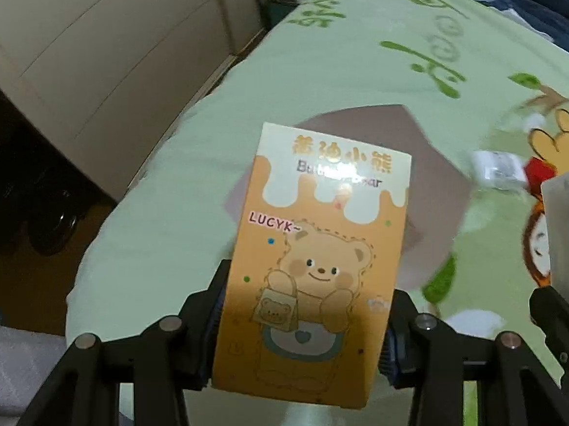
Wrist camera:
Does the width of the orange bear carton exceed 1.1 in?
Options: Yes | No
Yes
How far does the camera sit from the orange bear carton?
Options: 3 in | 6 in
3 in
